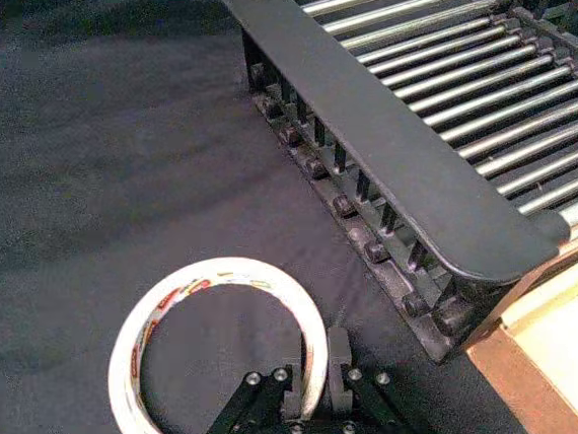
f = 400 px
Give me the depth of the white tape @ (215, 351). I'd say 17.6 cm.
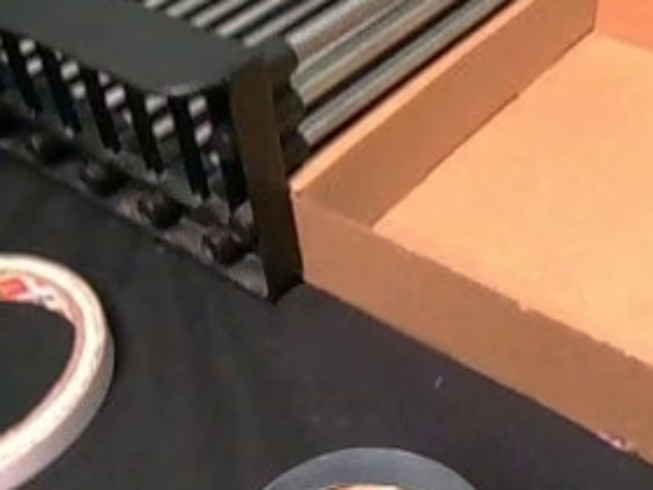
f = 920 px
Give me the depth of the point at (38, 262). I'd say 31.0 cm.
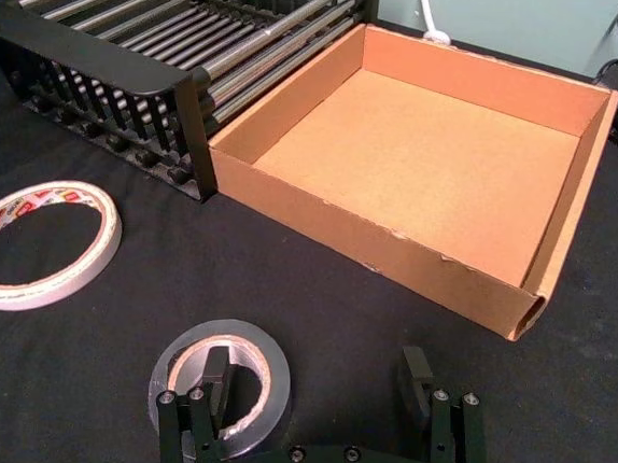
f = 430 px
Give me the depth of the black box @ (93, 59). I'd say 22.7 cm.
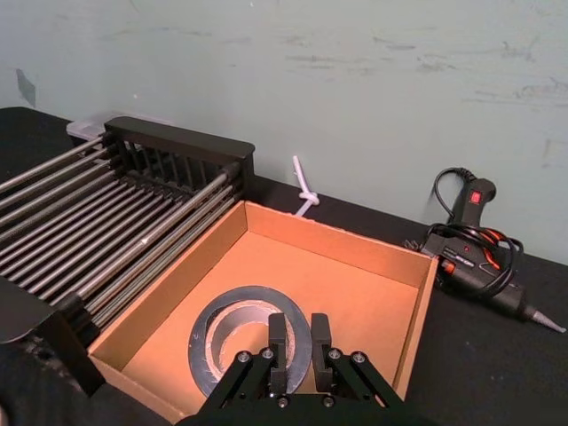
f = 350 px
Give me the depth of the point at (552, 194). I'd say 32.3 cm.
